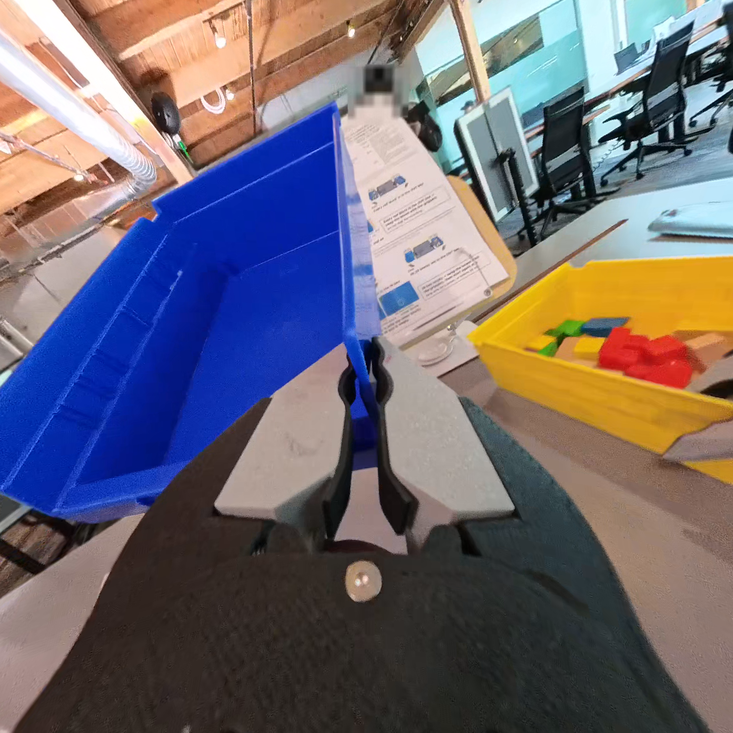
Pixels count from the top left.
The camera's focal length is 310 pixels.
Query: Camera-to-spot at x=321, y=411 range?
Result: about 0.09 m
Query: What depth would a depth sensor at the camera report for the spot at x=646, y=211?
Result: about 0.73 m
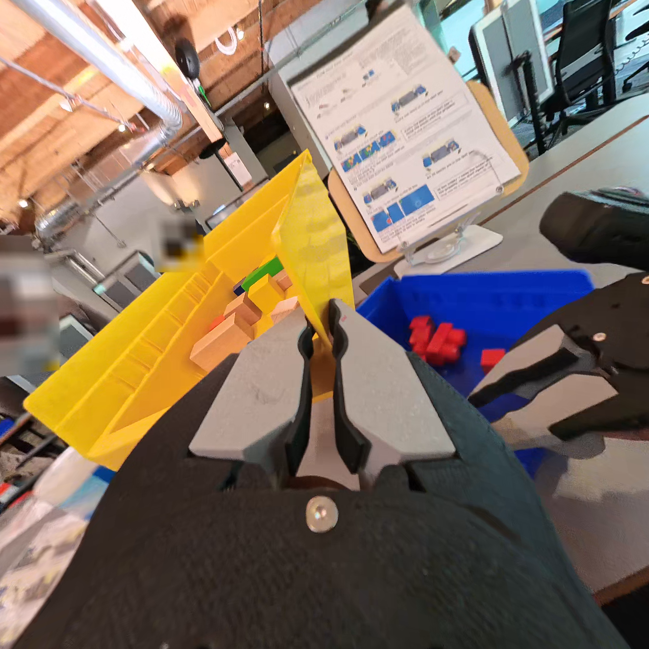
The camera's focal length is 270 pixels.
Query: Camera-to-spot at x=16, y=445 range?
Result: about 2.91 m
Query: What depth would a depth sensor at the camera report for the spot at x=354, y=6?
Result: about 4.99 m
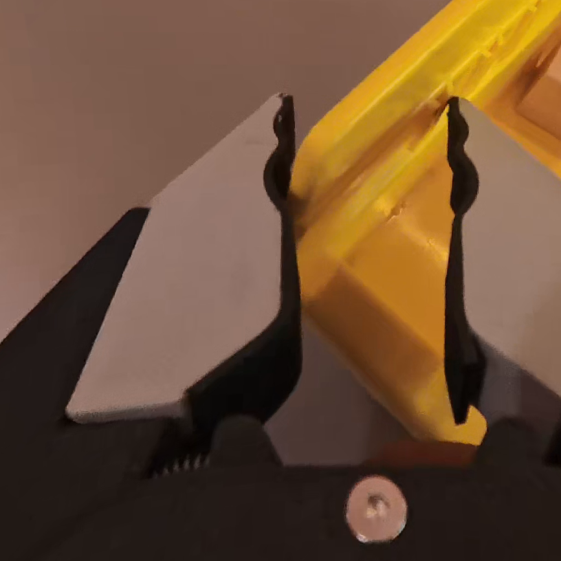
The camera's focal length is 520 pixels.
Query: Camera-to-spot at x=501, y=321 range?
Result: about 0.07 m
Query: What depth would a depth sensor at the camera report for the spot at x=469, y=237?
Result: about 0.08 m
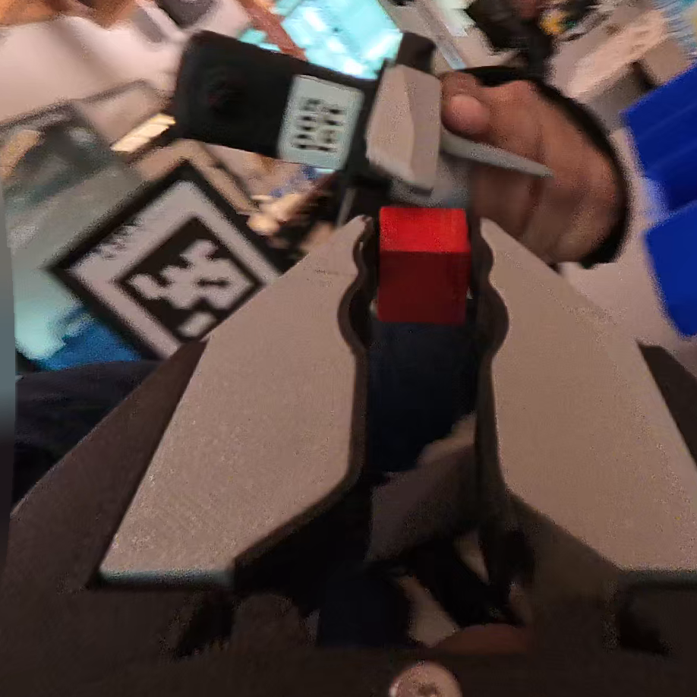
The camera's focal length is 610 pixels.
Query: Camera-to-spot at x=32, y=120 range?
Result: about 4.52 m
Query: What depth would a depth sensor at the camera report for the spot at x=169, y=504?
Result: about 0.08 m
